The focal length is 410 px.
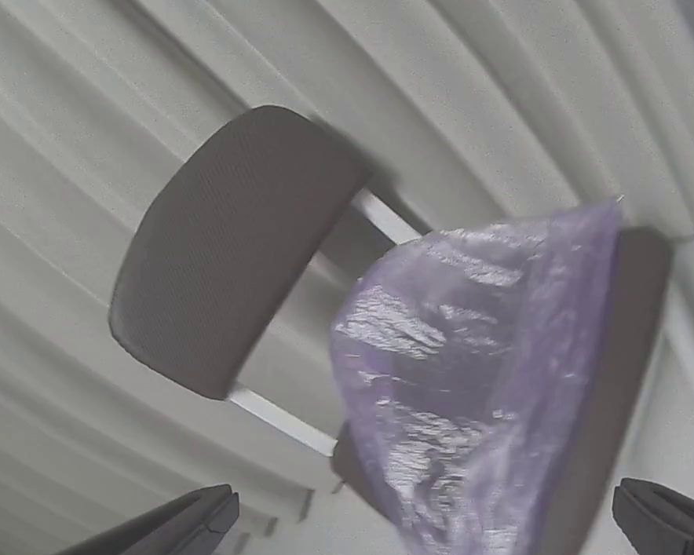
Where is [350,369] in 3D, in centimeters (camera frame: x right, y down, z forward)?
(0.2, 9.3, 40.7)

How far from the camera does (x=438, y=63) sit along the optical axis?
618 mm

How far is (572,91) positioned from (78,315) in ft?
3.727

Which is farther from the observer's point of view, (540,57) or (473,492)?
(540,57)

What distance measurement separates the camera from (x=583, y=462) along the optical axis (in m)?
0.257

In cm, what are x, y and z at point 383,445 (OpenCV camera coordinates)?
(3.0, 15.1, 34.9)

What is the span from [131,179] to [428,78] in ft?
1.817

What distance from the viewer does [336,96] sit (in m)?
0.625

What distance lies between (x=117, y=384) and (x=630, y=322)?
3.439 ft

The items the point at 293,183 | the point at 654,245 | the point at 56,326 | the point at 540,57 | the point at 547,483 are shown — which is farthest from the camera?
the point at 56,326

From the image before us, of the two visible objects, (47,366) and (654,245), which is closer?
(654,245)

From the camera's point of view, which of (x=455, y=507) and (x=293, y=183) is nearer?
(x=455, y=507)

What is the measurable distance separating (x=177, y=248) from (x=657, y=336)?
20.53 inches

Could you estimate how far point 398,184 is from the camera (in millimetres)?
670

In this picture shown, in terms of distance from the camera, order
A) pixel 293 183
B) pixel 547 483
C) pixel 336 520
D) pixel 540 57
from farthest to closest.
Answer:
pixel 336 520
pixel 540 57
pixel 293 183
pixel 547 483

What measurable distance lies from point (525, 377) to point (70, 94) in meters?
0.824

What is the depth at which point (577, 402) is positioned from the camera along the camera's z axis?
286 mm

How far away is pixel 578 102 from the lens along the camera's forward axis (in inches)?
26.25

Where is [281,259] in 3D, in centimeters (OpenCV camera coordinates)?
(-8.4, -2.3, 52.2)

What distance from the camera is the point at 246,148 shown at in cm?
52.9

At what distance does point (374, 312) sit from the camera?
0.424 metres

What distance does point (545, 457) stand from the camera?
0.899 ft

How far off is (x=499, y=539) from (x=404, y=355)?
187 millimetres
